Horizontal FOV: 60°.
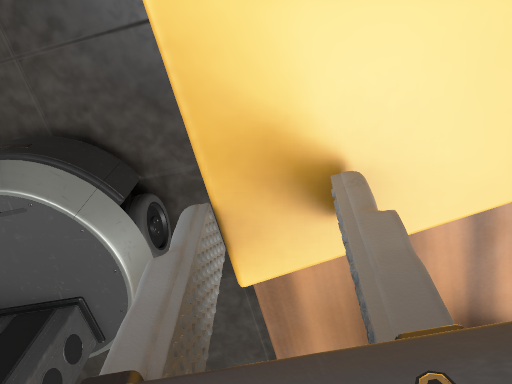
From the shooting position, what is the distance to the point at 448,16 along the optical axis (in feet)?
0.444

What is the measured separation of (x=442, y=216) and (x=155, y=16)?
12.0 cm

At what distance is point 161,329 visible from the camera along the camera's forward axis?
9.8cm

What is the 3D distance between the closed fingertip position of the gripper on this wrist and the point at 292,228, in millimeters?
9

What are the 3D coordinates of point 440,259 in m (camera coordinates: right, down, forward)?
(0.115, 0.042, 0.276)

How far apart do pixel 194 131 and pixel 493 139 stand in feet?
0.339

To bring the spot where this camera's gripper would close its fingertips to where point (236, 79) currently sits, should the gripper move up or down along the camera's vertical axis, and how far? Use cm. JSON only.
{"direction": "up", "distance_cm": 4.1}

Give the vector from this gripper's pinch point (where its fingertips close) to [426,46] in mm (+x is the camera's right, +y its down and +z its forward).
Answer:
(46, -53, -14)

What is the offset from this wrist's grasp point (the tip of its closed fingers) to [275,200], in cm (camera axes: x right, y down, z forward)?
(0.0, -0.5, -0.2)

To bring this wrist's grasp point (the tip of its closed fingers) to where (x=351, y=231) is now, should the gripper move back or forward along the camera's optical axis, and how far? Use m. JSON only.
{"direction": "back", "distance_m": 0.040}

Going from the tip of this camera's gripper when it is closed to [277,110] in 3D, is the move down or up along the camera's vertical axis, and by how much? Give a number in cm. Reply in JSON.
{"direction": "up", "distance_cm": 3.3}

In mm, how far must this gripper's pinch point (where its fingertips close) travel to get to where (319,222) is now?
17

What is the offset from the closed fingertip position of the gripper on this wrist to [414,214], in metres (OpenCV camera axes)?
(0.051, 0.001, 0.010)

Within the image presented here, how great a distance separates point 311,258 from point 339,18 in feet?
0.268

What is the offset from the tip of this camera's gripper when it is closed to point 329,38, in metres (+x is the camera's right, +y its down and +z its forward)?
(0.015, -0.053, -0.020)

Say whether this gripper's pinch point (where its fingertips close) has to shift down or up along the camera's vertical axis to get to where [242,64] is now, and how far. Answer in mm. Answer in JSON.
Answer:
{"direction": "up", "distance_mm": 45}

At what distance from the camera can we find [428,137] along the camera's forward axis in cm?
15.1

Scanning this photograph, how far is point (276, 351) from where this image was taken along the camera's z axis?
324 millimetres

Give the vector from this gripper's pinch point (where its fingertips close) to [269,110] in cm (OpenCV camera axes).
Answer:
(-0.3, -3.3, -1.5)

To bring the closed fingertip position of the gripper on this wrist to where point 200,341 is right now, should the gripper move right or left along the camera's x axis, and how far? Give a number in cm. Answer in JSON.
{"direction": "left", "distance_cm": 2.0}
